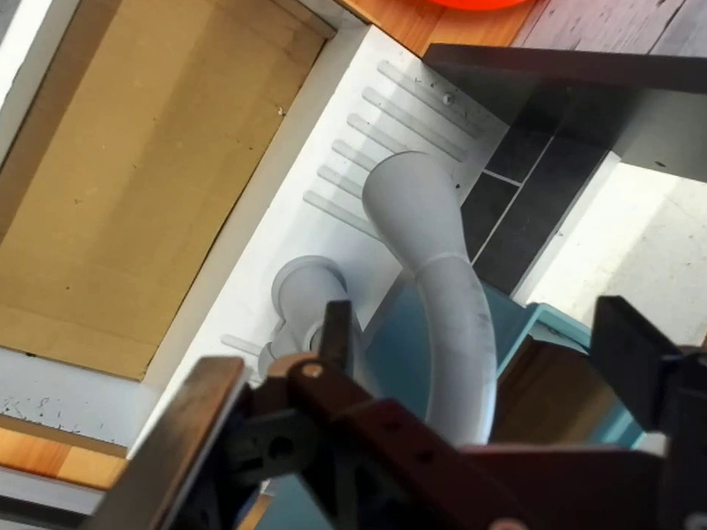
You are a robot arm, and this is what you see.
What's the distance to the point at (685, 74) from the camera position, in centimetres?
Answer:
Approximately 16.4 centimetres
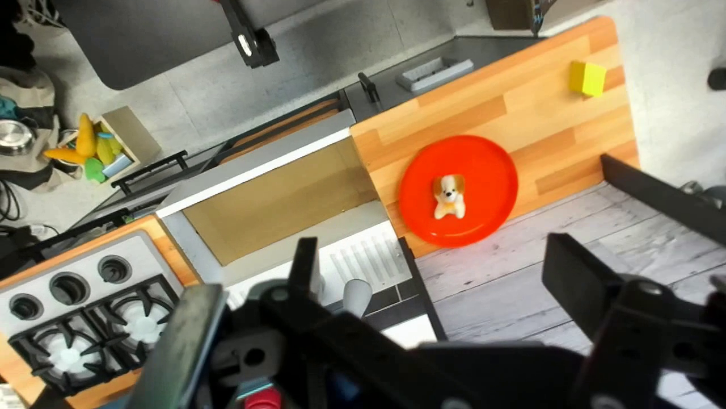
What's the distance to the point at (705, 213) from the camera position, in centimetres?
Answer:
Approximately 46.2 centimetres
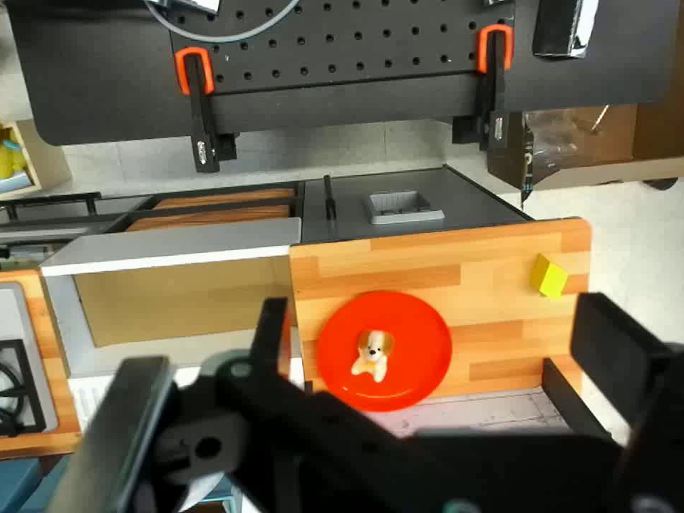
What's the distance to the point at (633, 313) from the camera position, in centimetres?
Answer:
Approximately 129.9 centimetres
